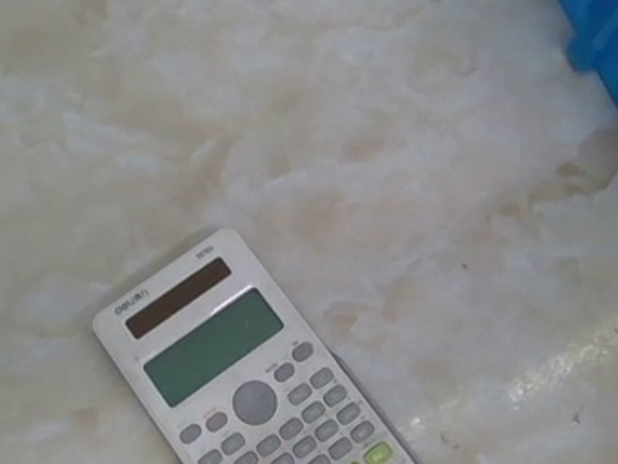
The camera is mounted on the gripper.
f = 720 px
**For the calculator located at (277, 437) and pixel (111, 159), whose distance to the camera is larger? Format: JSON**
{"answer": "pixel (111, 159)"}

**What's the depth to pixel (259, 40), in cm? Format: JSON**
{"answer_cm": 37}

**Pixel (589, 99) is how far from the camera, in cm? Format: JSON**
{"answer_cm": 37}

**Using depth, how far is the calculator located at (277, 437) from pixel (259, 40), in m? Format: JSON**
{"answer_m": 0.20}

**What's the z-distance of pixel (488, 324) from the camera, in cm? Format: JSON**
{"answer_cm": 32}

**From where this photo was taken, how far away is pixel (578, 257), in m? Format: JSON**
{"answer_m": 0.34}

